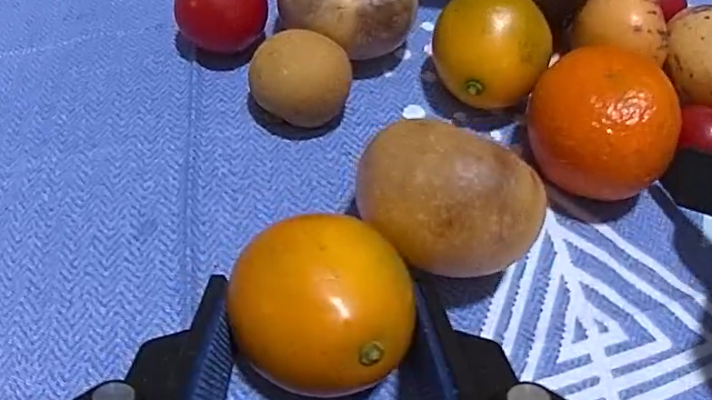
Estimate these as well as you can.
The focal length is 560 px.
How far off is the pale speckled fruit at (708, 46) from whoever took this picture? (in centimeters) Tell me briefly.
15.1 cm.
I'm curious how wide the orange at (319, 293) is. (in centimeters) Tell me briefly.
I'd put it at 3.6 cm.
